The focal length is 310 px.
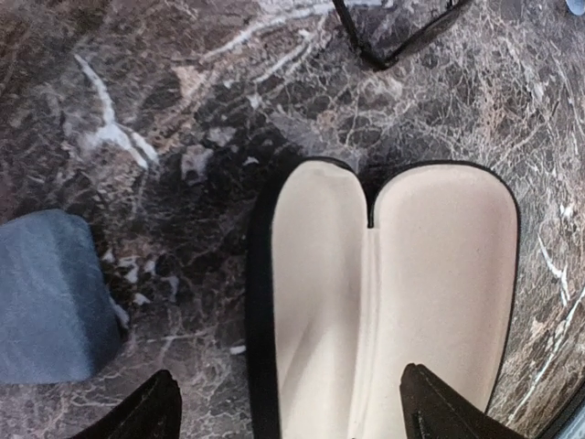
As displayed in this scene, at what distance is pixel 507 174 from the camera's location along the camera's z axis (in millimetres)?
139

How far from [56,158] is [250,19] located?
0.108 m

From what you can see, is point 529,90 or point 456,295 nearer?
point 456,295

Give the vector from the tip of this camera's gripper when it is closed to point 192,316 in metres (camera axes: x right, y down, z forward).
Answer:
(-0.042, -0.013, 0.035)

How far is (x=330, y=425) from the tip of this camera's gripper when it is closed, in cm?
6.1

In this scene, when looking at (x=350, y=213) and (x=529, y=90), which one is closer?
(x=350, y=213)

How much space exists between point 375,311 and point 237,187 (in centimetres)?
7.7

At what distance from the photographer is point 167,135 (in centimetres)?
12.0

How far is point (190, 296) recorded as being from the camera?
0.126 meters

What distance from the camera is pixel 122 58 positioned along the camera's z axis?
114 millimetres

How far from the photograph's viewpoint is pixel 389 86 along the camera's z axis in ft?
0.421

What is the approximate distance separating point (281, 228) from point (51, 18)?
16.2cm

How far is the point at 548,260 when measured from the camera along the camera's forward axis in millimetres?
148

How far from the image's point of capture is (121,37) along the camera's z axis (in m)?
0.113

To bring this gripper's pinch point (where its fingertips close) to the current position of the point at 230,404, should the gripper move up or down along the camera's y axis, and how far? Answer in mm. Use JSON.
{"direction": "down", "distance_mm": 35}

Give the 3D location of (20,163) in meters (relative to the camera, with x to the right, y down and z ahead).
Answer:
(-0.127, -0.028, 0.112)

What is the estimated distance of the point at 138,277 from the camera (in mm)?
123

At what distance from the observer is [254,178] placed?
0.125 metres

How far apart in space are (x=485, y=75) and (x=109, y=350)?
22.4 cm

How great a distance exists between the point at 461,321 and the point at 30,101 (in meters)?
0.219

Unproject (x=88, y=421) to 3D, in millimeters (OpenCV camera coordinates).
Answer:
(-109, 111, 125)

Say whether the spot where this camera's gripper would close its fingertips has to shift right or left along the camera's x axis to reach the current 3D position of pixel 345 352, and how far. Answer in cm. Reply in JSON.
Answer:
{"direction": "right", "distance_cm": 2.4}

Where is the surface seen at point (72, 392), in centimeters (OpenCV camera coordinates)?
(-11.3, 9.2, 12.3)

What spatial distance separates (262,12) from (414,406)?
16.4cm
